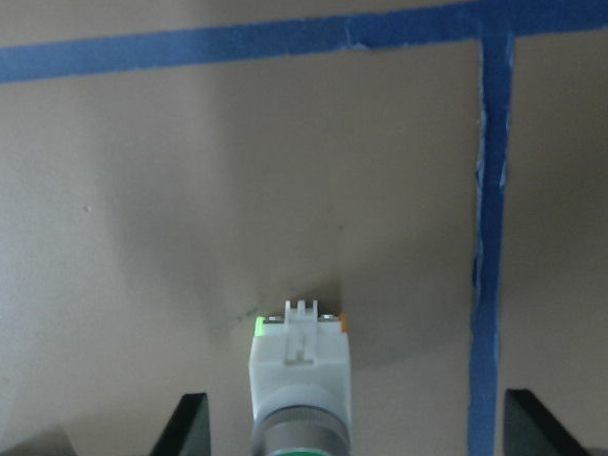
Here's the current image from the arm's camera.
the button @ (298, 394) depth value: 134 mm.
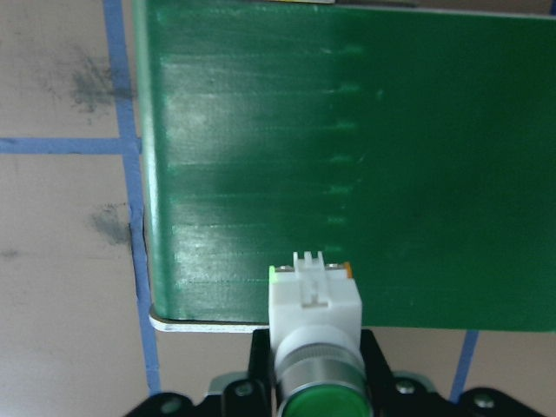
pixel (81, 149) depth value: 244 mm.
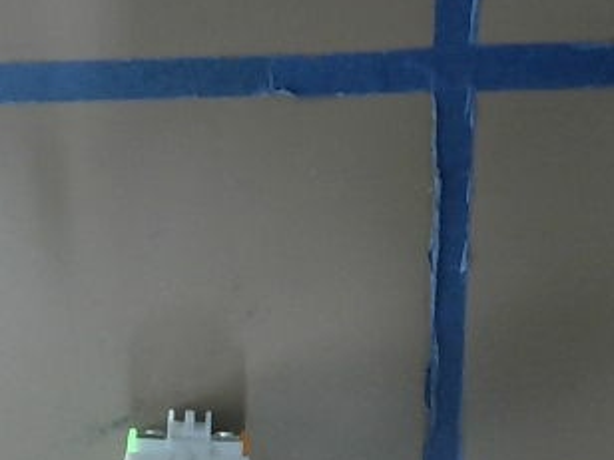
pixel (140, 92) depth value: 213 mm.
